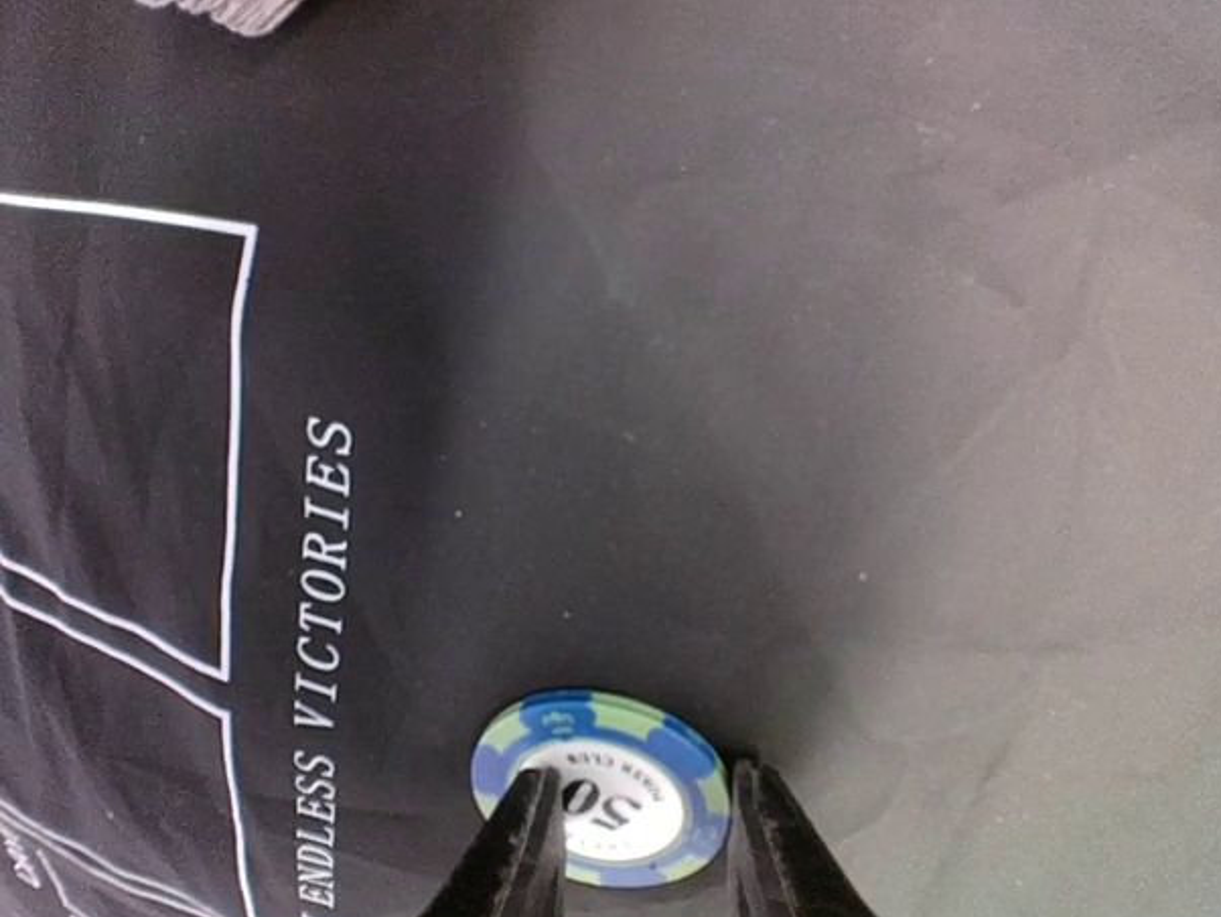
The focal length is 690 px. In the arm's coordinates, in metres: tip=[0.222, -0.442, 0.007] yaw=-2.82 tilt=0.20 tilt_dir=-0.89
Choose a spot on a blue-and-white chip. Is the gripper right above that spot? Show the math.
Blue-and-white chip: at (645, 798)
Where the gripper would land: (644, 793)
Offset right in the image: about 0.001 m
Offset up in the image: about 0.003 m
Image right, in the arm's axes = (cos(yaw), sin(yaw)) = (cos(-2.82), sin(-2.82)) = (-0.949, -0.316)
Image up, in the arm's axes = (-sin(yaw), cos(yaw)) = (0.316, -0.949)
Move = offset right * image right + offset up * image up = 0.001 * (-0.949, -0.316) + 0.003 * (0.316, -0.949) = (0.000, -0.003) m
Target = tip + move = (0.222, -0.442) + (0.000, -0.003) = (0.222, -0.445) m
Length of the move = sqrt(0.000^2 + (-0.003)^2) = 0.003 m
Lined up (within 0.02 m)? 0.003 < 0.02, so yes
